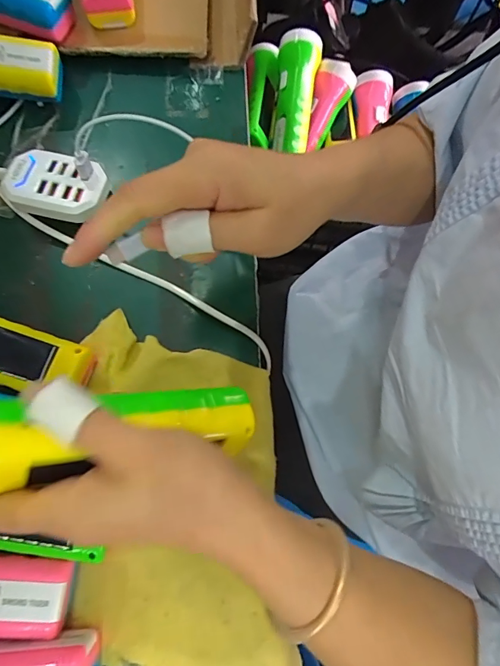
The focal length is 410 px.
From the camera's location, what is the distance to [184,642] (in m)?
0.26

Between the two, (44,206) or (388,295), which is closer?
(44,206)

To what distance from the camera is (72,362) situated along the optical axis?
274mm

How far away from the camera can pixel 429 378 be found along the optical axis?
26.3cm

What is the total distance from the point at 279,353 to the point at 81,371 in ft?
0.70

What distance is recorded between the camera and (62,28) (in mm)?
355

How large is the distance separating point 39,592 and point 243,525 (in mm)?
141

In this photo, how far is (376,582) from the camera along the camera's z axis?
0.22 meters

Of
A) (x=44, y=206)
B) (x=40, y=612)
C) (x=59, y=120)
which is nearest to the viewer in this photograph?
(x=40, y=612)

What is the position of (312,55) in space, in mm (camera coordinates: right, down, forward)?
(76, -339, 501)

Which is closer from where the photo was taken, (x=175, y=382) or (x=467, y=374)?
(x=467, y=374)

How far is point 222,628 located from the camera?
259mm

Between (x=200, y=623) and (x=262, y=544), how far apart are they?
0.12 m

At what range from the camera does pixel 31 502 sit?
0.572 feet

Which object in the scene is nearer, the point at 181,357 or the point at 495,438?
the point at 495,438

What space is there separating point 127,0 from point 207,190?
0.952 ft

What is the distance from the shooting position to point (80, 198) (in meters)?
0.32

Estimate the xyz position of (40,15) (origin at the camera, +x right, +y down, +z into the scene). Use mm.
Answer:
(-178, -269, 346)

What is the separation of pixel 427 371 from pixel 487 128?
0.15 m

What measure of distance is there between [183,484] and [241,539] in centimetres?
3.9

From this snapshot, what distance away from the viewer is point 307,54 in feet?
1.64

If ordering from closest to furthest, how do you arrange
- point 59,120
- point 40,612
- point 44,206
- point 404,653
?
point 404,653, point 40,612, point 44,206, point 59,120

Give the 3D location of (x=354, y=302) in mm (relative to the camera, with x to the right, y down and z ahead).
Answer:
(106, -32, 420)
